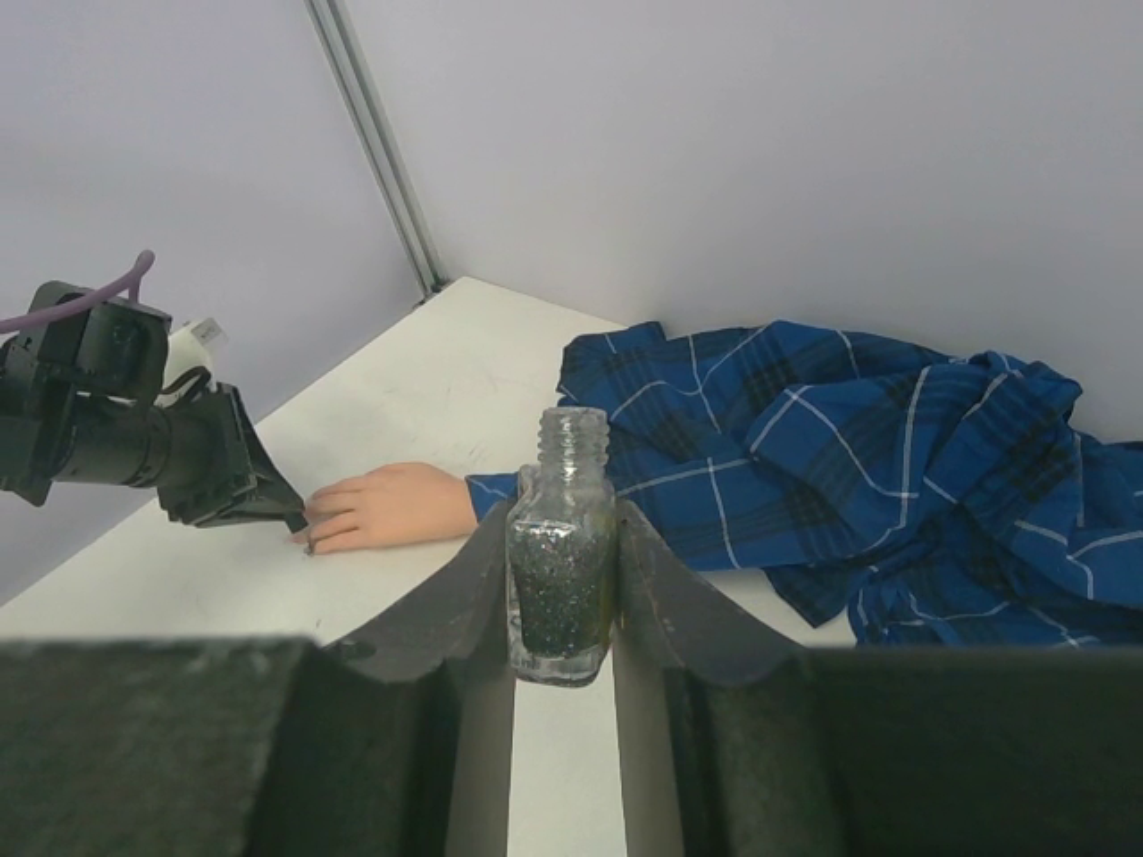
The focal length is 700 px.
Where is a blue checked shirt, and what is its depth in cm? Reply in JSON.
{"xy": [906, 486], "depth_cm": 43.2}
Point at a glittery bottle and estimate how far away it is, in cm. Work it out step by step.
Location: (561, 522)
Edge pixels: (562, 407), (562, 684)
Size in the image = 684 - 407 = 277 px
Physical size: about 4.6 cm
Depth = focal length * physical size / size in the image = 700 * 4.6 / 277 = 11.6 cm
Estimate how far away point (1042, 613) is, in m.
0.43
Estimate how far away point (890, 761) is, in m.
0.03
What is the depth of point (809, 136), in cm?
48.0
